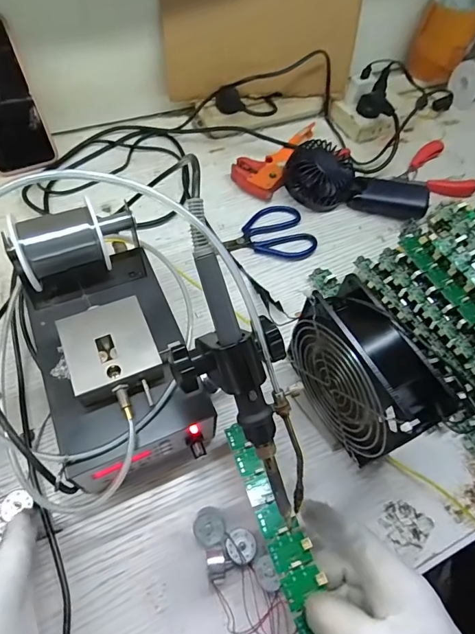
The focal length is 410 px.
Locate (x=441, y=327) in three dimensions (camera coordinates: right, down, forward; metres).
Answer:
(0.195, 0.010, 0.395)

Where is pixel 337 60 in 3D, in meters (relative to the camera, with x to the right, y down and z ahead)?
(0.135, -0.348, 0.540)

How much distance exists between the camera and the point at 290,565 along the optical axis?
11.41 inches

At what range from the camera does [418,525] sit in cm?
34.2

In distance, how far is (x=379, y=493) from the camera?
352mm

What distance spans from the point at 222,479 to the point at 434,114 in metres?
0.615

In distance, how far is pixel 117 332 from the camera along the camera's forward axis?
12.00 inches

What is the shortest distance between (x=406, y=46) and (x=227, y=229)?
45.6cm

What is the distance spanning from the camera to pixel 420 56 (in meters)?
0.630

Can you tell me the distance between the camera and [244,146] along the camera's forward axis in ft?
1.836

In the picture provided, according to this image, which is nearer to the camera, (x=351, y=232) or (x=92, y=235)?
(x=92, y=235)

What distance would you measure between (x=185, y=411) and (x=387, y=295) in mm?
238

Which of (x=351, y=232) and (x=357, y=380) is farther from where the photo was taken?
(x=351, y=232)

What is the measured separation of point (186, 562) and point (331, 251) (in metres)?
0.350

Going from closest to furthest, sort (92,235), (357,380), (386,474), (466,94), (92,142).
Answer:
(357,380)
(92,235)
(386,474)
(92,142)
(466,94)

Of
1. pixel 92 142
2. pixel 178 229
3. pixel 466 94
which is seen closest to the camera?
pixel 178 229

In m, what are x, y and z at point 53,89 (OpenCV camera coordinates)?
(-0.268, -0.332, 0.571)

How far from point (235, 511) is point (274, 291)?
224 mm

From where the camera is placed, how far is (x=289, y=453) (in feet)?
1.171

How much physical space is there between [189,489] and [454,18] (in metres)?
0.723

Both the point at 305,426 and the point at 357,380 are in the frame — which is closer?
the point at 357,380

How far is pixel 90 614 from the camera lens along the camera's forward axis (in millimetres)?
292

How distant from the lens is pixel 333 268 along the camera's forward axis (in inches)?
18.58
